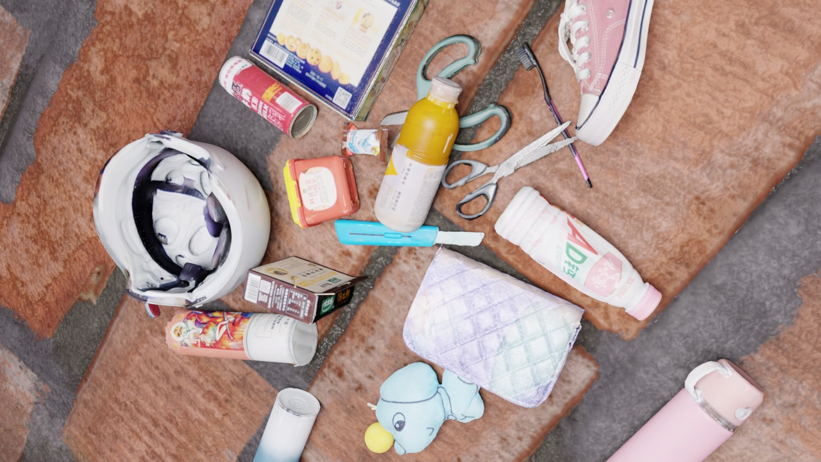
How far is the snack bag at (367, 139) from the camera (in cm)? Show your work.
Edges: (341, 138), (387, 145)
Real size across the line of sight ≈ 6.0 cm
Size in the image = √((387 - 341)² + (145 - 138)²) = 47 px
Focal length ≈ 590 px
Depth = focal length · real size / size in the image = 590 · 6.0 / 47 = 75.3 cm
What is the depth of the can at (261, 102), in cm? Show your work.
Edges: (222, 66), (311, 127)
Real size across the line of sight ≈ 14.7 cm
Size in the image = √((311 - 222)² + (127 - 66)²) = 108 px
Depth = focal length · real size / size in the image = 590 · 14.7 / 108 = 80.3 cm
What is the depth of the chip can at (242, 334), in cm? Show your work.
Edges: (165, 327), (317, 343)
Real size across the line of sight ≈ 22.0 cm
Size in the image = √((317 - 165)² + (343 - 327)²) = 153 px
Depth = focal length · real size / size in the image = 590 · 22.0 / 153 = 84.8 cm
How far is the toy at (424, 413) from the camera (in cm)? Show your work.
Edges: (368, 447), (477, 385)
Real size across the line of sight ≈ 16.5 cm
Size in the image = √((477 - 368)² + (447 - 385)²) = 125 px
Depth = focal length · real size / size in the image = 590 · 16.5 / 125 = 77.9 cm
